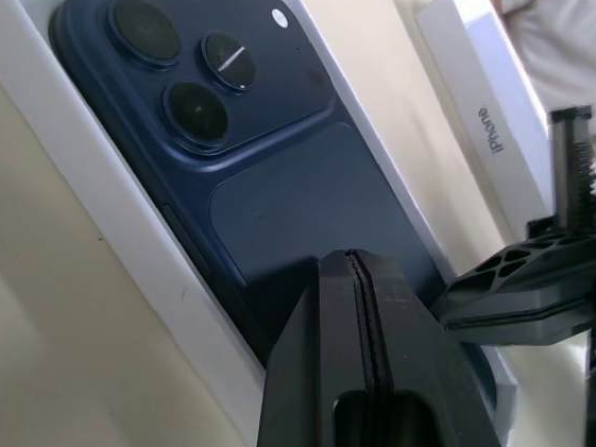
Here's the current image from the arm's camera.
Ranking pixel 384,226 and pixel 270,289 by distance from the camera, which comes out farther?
Pixel 384,226

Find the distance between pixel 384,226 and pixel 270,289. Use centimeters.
5.2 cm

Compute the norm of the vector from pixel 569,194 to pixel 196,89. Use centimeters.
13.8 cm

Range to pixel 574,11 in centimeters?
68.4 cm

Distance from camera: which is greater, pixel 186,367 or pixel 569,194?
Pixel 569,194

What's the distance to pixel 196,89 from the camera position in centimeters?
9.3 cm

